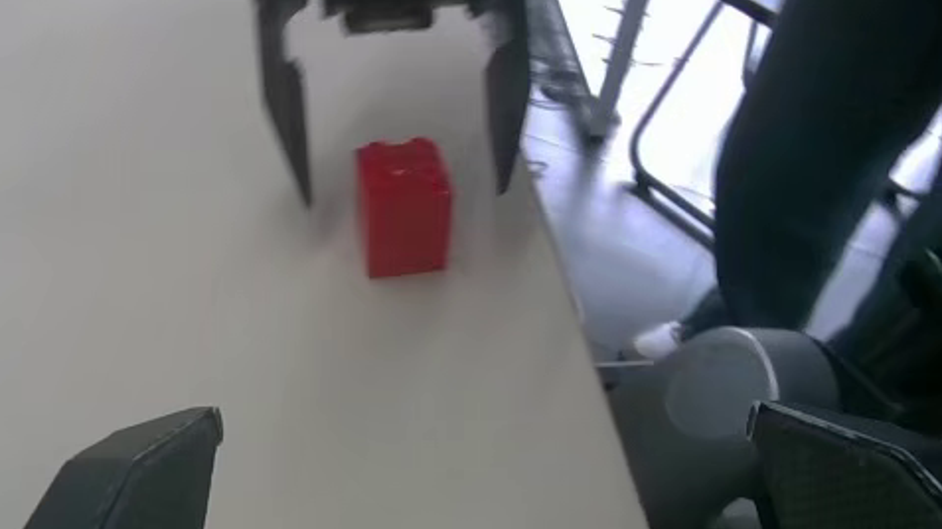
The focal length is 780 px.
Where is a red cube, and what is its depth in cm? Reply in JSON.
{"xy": [403, 182], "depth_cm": 27.8}
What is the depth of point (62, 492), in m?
0.07
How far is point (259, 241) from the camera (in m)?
0.31
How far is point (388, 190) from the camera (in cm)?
27.7
